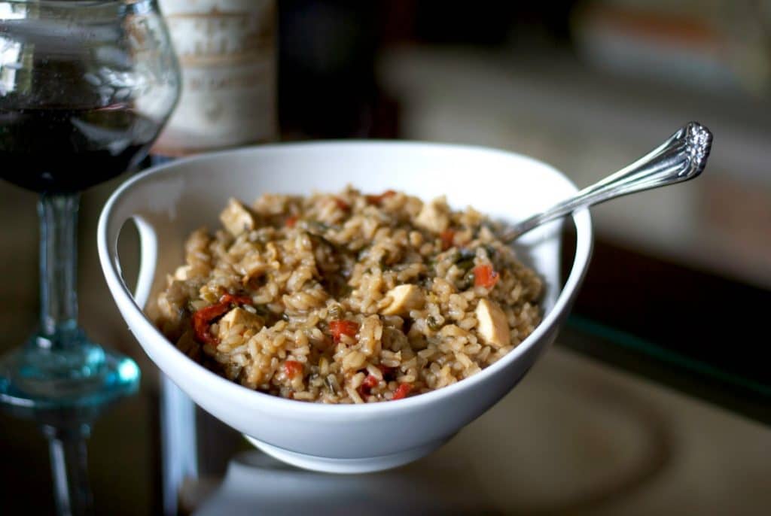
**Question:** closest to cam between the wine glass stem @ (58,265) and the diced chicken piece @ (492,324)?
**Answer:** diced chicken piece

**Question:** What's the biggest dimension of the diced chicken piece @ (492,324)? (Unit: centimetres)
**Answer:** 1.8

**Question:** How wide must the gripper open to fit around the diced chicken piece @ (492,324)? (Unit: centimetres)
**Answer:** 1.1

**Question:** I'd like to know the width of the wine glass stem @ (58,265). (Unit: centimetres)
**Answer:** 1.5

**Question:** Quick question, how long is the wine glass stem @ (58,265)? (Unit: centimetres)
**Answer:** 6.5

